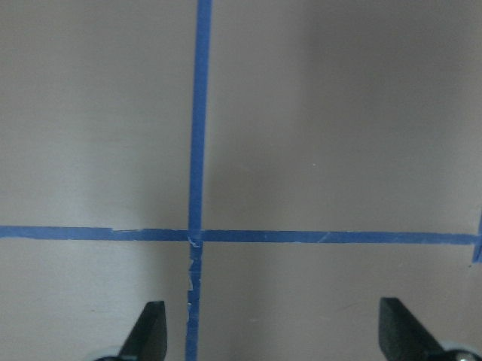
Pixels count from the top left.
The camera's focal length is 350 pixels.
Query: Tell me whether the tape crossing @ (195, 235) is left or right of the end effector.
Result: left
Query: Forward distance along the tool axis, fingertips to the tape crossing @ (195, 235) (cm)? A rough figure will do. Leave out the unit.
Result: 11
